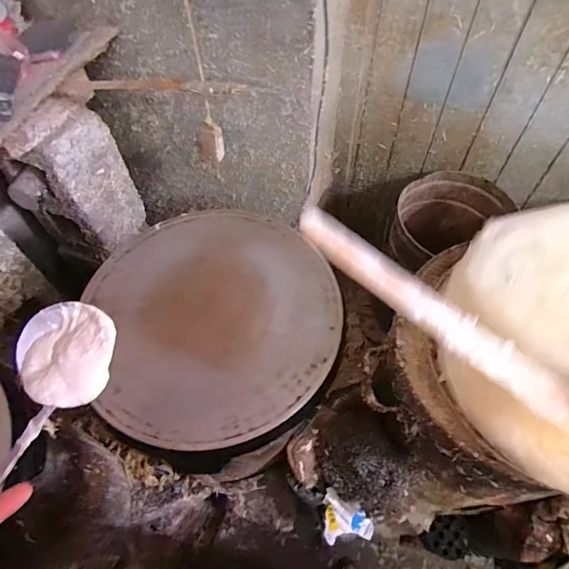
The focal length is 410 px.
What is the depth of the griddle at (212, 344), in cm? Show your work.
Edges: (81, 299), (341, 299)
Actual size ≈ 38.2 cm
Size in the image = 341 − 81 = 260 px
Depth = focal length × actual size ÷ size in the image = 410 × 38.2 ÷ 260 = 60.2 cm
